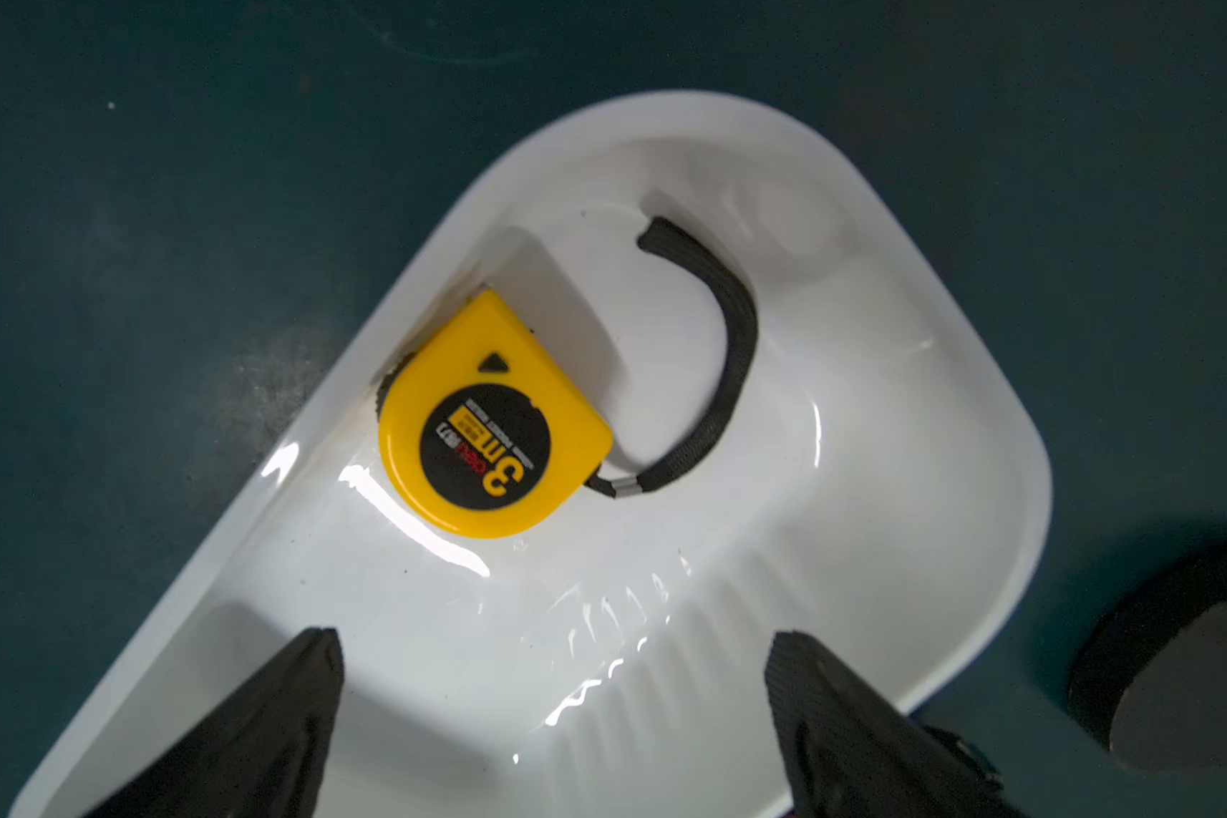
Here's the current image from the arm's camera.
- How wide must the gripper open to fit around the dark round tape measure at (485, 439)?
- ~3.5 cm
